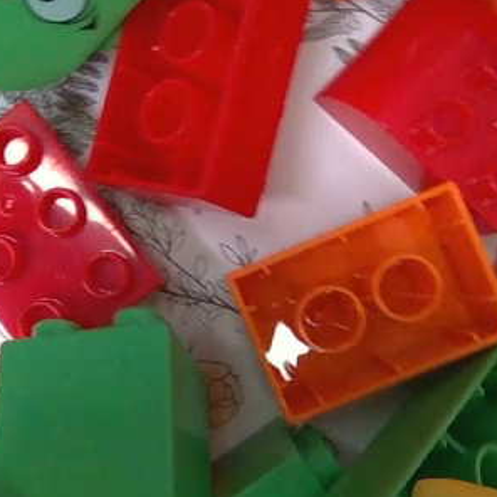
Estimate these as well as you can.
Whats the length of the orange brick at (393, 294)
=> 4.7 cm
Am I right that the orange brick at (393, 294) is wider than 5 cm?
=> No
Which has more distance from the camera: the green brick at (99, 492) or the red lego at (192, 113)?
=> The red lego
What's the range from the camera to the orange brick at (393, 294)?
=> 12.9 cm
